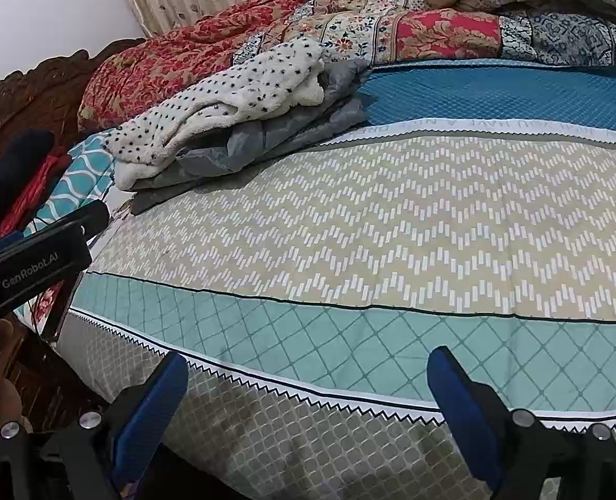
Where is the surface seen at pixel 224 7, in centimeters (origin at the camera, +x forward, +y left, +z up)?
(112.6, 37.9, 113.6)

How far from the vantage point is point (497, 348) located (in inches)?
8.22

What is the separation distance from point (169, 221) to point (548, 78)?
0.790m

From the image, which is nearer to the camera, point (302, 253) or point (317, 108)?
point (302, 253)

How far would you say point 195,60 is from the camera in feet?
2.708

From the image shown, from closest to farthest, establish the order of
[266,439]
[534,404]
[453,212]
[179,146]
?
[534,404] → [266,439] → [453,212] → [179,146]

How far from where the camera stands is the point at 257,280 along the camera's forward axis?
0.350 meters

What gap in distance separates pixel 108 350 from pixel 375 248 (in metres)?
0.369

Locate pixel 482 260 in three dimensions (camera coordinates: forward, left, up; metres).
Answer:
(0.270, -0.165, -0.008)

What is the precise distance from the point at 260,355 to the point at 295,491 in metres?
0.131

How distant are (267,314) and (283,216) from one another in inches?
5.82

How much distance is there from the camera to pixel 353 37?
2.062 feet

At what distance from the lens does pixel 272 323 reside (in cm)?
30.5

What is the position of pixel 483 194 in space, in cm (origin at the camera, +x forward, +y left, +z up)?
(32.0, -19.9, 6.5)

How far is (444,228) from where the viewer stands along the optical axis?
0.309m

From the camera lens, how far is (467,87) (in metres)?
0.495

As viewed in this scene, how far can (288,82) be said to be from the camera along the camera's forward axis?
17.33 inches

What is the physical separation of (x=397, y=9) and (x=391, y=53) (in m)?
0.183

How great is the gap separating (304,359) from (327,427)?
0.218ft

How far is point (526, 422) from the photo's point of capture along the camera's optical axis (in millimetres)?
59

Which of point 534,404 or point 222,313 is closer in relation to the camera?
point 534,404

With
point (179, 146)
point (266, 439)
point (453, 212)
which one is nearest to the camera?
point (266, 439)

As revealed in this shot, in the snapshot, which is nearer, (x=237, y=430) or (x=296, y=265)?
(x=237, y=430)
